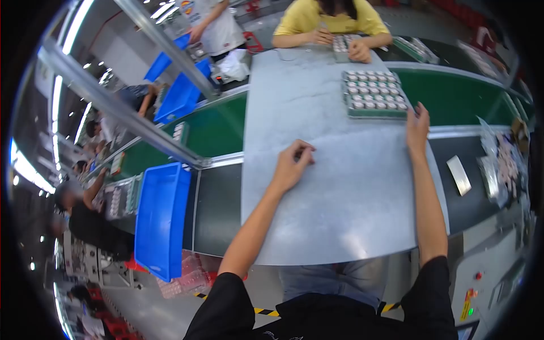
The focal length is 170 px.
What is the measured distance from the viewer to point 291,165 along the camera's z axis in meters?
0.39

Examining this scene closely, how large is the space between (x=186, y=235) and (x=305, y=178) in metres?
0.45

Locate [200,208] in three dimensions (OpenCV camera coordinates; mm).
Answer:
(-264, 130, 546)

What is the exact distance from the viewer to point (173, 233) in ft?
1.56

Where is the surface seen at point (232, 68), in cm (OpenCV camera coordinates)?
(-20.5, -45.9, 66.9)

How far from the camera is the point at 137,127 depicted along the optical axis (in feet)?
1.23

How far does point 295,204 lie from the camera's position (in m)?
0.41

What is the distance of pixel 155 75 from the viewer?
71.2 centimetres

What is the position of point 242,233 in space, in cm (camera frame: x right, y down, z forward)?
(-7.9, 14.2, 36.9)

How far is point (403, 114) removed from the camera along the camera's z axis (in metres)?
0.38

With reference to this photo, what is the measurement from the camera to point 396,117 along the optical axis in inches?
15.20

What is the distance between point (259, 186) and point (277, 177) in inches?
3.46

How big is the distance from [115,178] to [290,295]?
5.219 ft

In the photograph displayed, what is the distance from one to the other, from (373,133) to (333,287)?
47.3 centimetres

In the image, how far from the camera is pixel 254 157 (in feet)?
1.67

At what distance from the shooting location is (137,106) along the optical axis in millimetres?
1166
